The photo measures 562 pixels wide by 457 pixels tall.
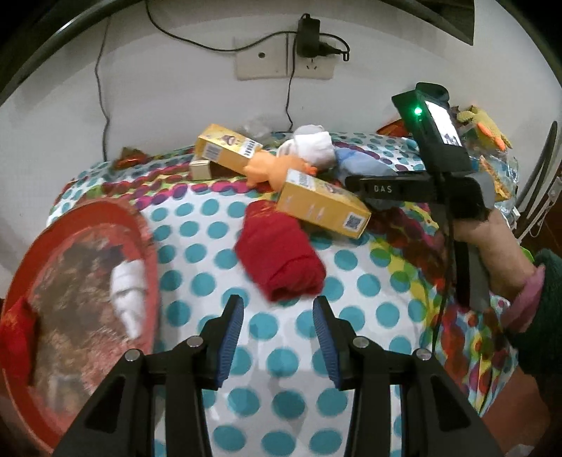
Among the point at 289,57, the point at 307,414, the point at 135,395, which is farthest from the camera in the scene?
the point at 289,57

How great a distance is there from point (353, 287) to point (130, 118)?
0.445 meters

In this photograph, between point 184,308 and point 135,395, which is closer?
point 135,395

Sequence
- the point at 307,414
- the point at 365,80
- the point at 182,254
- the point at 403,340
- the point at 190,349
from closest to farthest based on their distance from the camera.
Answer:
the point at 190,349 < the point at 307,414 < the point at 403,340 < the point at 182,254 < the point at 365,80

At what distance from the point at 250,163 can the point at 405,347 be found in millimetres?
256

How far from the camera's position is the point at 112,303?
0.169 metres

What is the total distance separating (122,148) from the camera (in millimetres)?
319

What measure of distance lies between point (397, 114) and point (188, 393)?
561mm

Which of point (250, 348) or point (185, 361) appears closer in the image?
point (185, 361)

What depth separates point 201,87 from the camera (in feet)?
0.925

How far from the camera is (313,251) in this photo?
6.52 inches

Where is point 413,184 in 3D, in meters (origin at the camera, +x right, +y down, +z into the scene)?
(0.121, -0.051, 0.160)

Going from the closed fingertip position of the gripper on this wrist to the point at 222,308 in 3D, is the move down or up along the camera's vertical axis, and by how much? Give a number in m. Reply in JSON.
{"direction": "down", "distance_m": 0.022}

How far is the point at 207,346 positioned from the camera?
74mm

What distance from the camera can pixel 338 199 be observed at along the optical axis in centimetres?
19.0

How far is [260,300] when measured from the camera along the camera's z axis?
0.181m

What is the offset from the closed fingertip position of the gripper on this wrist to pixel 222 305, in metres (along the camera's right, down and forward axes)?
(-0.047, 0.020, 0.047)

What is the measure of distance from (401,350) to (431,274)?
3.79 inches

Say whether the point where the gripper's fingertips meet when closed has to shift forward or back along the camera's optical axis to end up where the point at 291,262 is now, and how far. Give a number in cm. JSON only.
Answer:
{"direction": "forward", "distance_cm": 2.7}

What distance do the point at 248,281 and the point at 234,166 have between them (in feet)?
0.539

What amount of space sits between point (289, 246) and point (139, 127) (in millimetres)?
373

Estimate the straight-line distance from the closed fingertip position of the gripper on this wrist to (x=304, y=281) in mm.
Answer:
41

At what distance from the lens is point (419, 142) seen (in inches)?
6.04

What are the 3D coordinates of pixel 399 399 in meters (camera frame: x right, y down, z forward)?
(0.100, 0.128, 0.120)

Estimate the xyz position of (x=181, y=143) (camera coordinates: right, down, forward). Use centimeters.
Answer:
(-18.4, -18.9, 35.6)

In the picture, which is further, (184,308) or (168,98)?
(168,98)

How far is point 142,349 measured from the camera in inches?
4.42
